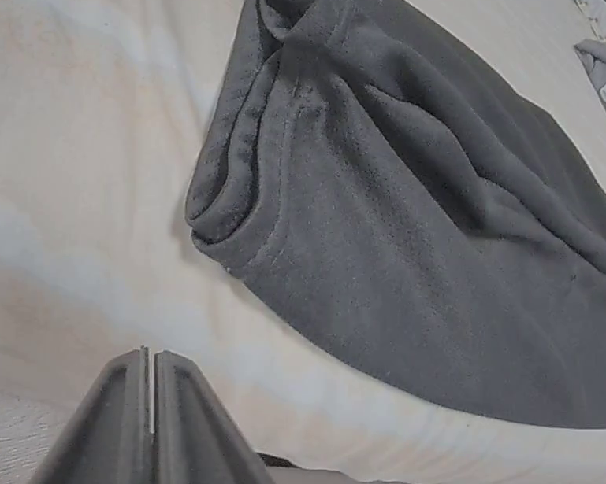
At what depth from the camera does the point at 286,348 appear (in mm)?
133

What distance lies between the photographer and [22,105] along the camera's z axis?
0.086m

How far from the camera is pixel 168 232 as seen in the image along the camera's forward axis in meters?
0.107

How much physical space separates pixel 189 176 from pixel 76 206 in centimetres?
3.4

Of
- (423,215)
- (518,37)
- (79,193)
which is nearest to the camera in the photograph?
(79,193)

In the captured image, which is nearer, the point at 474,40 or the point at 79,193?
the point at 79,193

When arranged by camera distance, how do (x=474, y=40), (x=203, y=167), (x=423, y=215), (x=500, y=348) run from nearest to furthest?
(x=203, y=167)
(x=423, y=215)
(x=500, y=348)
(x=474, y=40)

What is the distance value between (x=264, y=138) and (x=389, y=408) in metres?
0.119

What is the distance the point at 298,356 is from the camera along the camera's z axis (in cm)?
13.7

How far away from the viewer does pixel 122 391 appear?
0.257ft

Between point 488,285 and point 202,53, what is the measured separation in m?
0.149

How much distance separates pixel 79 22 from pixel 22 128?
44mm

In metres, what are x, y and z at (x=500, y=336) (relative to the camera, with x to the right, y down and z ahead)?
(0.086, 0.042, 0.182)

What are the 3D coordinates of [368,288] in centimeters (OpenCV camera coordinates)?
(2.2, 1.5, 14.3)

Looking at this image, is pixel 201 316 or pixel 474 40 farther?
pixel 474 40

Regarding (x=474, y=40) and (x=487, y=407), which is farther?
(x=474, y=40)

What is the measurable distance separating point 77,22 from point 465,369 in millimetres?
192

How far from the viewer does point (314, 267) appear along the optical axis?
0.427 ft

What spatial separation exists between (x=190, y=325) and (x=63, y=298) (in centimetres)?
3.8

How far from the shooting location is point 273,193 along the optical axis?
0.119 meters

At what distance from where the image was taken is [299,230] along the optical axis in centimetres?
12.8

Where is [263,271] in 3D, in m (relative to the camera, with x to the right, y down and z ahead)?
(-0.011, 0.009, 0.119)

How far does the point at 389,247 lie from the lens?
15.1 centimetres
